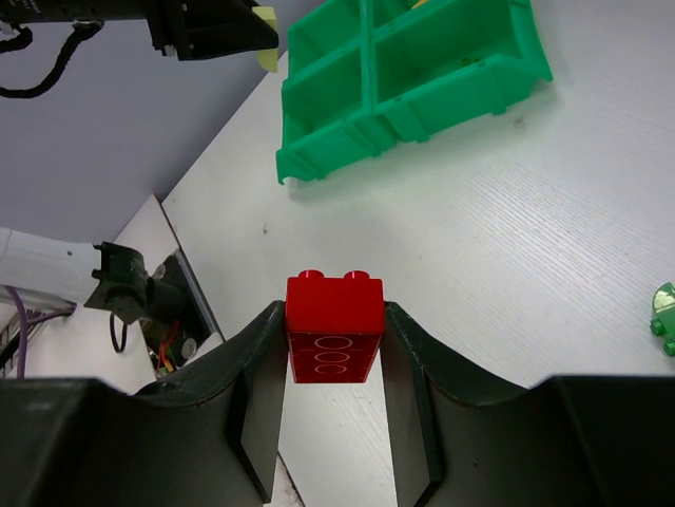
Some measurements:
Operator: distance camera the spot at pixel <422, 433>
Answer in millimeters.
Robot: 70
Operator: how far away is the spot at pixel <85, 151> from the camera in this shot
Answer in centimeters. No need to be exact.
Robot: 71
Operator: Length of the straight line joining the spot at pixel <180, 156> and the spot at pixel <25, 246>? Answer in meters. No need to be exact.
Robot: 0.39
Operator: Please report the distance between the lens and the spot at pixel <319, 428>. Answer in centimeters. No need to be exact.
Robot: 44
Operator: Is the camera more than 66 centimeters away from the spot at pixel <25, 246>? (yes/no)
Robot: no
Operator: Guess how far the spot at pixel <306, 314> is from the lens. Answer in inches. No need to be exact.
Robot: 5
